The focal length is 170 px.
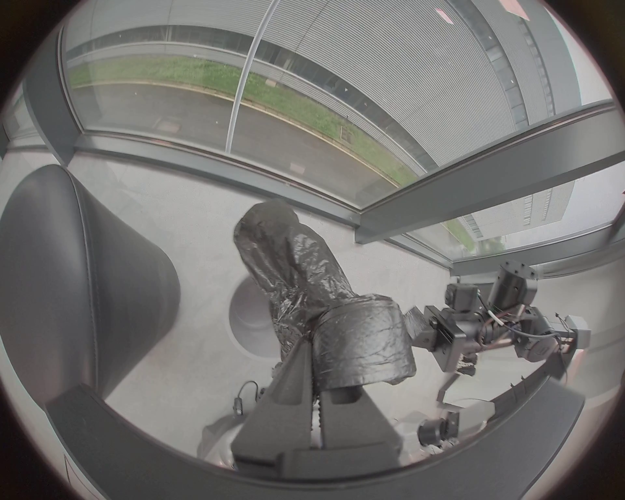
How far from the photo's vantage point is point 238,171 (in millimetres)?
541

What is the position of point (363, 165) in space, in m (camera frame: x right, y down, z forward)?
(0.179, -0.305, 0.545)

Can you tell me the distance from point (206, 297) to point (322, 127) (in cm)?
63.4

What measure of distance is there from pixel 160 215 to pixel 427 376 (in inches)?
81.68

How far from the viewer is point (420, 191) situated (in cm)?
55.2

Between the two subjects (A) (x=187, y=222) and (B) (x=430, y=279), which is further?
(B) (x=430, y=279)

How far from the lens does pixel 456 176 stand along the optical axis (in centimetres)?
42.8

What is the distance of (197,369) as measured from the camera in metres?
0.420

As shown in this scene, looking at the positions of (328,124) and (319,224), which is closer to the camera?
(328,124)

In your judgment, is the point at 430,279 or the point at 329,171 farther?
the point at 430,279

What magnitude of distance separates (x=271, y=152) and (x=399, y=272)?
94.4 centimetres

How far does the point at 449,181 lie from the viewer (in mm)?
451

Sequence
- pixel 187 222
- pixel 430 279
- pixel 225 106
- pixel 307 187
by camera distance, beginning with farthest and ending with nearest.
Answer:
pixel 430 279 → pixel 307 187 → pixel 187 222 → pixel 225 106

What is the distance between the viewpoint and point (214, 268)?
0.505 metres

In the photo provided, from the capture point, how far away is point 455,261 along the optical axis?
4.511 feet

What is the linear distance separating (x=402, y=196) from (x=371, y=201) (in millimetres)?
157

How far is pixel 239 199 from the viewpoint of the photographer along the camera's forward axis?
0.575 metres

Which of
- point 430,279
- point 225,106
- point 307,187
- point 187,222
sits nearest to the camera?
point 225,106

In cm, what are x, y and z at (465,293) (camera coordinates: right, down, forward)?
(18.4, 5.1, 15.6)

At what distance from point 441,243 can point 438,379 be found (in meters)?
1.407

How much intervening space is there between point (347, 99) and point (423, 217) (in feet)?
1.491

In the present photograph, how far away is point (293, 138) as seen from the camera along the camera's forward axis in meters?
0.463

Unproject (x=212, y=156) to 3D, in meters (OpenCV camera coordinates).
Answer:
(-0.358, -0.339, 0.497)
